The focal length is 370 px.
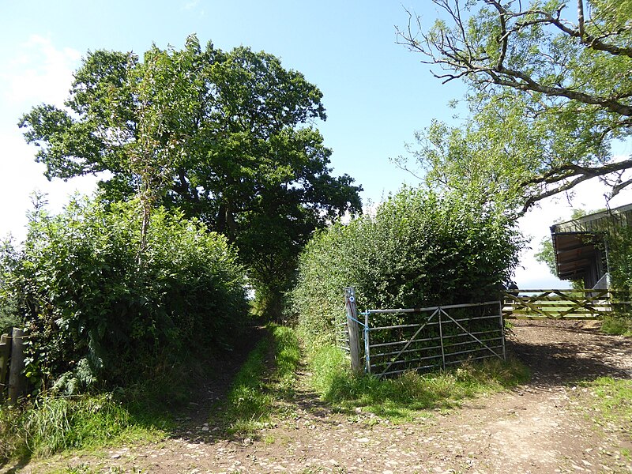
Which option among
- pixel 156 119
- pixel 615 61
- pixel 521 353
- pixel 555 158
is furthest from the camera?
pixel 555 158

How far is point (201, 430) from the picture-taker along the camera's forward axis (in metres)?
5.58

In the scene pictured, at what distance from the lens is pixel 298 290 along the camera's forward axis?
45.5 ft

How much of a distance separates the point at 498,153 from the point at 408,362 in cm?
1054

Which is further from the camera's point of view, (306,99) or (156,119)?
(306,99)

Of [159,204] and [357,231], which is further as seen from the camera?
[159,204]

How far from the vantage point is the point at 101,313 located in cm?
570

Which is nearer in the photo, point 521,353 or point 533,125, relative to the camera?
point 521,353

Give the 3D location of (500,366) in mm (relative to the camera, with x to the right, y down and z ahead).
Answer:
(4060, 2860, 8039)

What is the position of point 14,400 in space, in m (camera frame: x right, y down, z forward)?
(-4.27, 2.31, 5.18)

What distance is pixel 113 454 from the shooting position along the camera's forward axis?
15.2ft

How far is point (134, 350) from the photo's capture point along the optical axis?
6.45m

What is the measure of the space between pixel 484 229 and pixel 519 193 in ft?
22.2

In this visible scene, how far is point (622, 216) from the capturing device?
47.6 ft

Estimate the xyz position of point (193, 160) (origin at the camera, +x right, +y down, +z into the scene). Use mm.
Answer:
(-5970, -3705, 17750)

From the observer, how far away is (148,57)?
8.17 metres

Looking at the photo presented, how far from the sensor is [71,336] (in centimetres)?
575

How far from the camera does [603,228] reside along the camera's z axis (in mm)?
15203

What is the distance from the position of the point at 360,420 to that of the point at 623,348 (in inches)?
369

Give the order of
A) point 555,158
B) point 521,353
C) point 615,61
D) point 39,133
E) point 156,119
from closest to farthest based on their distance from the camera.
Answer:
point 156,119 < point 521,353 < point 615,61 < point 555,158 < point 39,133

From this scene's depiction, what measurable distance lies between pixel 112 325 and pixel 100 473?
2.50 m

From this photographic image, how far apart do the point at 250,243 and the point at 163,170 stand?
11.5 m

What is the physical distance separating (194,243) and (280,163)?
34.8 ft
